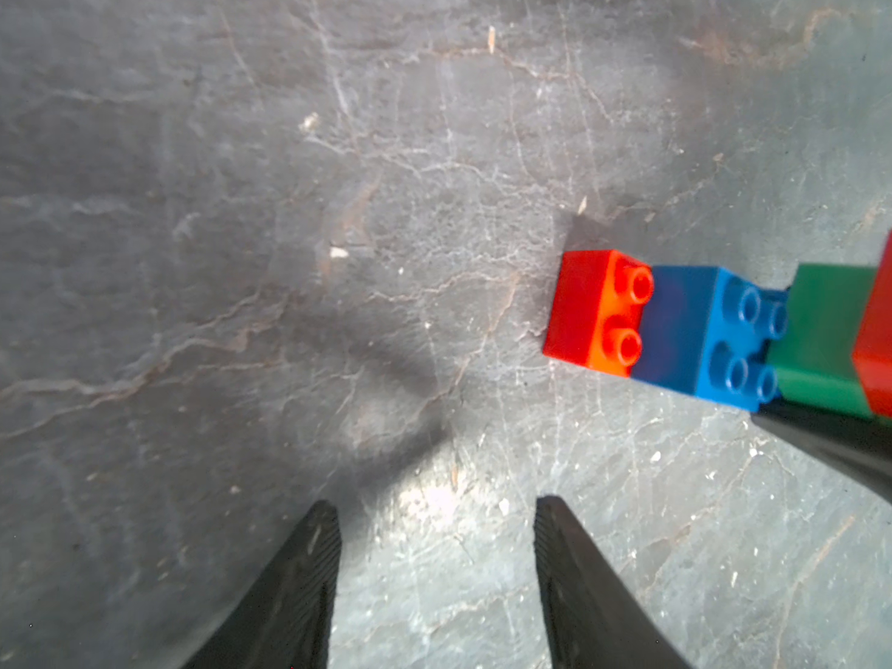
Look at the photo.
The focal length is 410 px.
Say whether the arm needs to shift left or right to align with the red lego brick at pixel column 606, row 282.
right
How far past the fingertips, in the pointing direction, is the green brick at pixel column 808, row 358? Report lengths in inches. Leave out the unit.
0.9
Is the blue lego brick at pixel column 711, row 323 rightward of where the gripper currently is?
yes
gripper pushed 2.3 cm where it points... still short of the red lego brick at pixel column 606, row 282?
yes
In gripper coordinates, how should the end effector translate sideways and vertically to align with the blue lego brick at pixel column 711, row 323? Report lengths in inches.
right by 2.7; up by 1.4
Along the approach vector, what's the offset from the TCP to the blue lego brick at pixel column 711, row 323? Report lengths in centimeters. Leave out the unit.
2.5
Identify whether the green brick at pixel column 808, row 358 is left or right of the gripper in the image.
right
